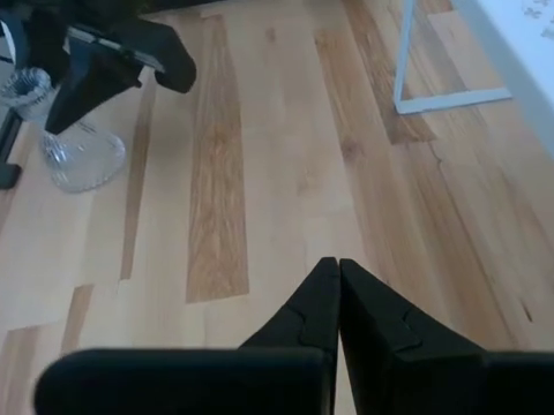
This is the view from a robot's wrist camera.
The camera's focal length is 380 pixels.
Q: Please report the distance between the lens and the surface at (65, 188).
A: From where the picture was taken, the surface at (65, 188) is about 351 millimeters away.
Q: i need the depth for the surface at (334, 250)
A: The picture puts the surface at (334, 250) at a depth of 278 millimeters.
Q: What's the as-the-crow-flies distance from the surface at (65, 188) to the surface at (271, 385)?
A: The estimated distance from the surface at (271, 385) to the surface at (65, 188) is 371 millimeters.
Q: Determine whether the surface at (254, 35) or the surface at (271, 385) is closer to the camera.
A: Of the surface at (271, 385) and the surface at (254, 35), the one nearer the lens is the surface at (271, 385).
